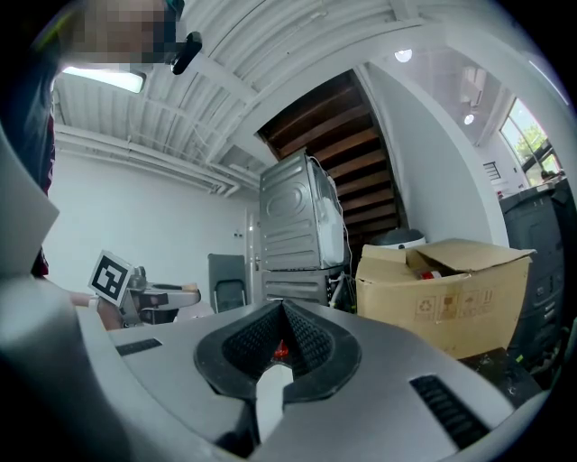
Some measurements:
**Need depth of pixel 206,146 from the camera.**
159.3 centimeters.

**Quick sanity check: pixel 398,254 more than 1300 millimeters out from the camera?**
No.

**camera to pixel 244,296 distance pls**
202.5 centimeters.

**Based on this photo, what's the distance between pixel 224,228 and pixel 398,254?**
232.5 centimeters.

